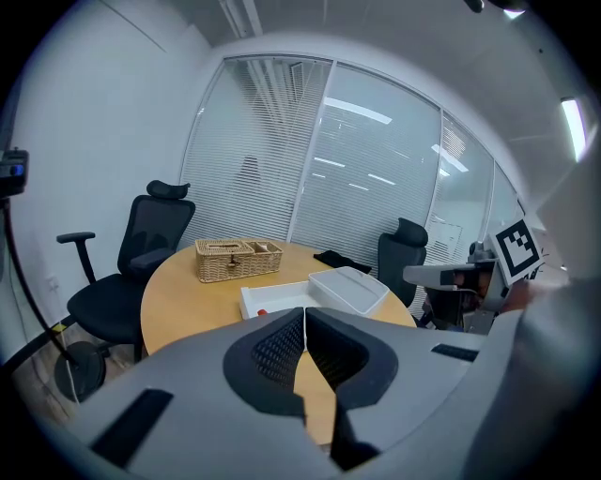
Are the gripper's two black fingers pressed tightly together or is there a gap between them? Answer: There is a gap between them, narrow at the top and wider lower down.
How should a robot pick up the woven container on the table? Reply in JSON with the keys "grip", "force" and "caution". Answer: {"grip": "hold it by opposite sides of the body", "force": "gentle", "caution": "keep it level and avoid crushing the weave"}
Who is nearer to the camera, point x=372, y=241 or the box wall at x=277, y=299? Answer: The box wall at x=277, y=299 is closer to the camera.
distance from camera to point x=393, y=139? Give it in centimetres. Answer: It's 84.2 centimetres away.
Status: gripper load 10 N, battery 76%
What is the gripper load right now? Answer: 10 N
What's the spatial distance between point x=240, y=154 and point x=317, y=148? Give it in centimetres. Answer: Roughly 56.6 centimetres in a straight line.
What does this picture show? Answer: A wide-angle view past a gripper with black fingers shows a wooden table holding a wicker box, a white container and a dark cloth, with black office chairs and glass panels with blinds behind it.
